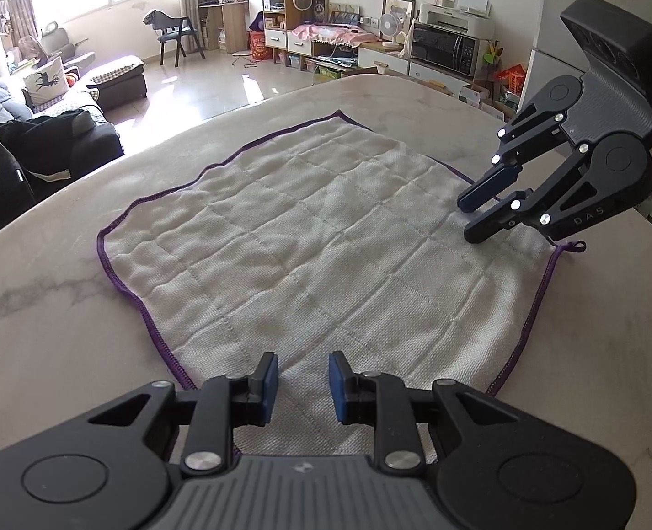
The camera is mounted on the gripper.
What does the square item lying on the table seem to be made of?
Woven fabric
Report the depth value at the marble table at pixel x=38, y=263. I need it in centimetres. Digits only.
21.2
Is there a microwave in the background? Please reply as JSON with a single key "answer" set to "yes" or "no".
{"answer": "yes"}
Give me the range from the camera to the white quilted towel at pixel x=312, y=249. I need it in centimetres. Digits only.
22.3
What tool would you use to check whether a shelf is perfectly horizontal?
A spirit level
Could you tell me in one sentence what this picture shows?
Two black robotic grippers are positioned around a white quilted cloth with purple edging on a pale table, with a bright, furnished room in the background.
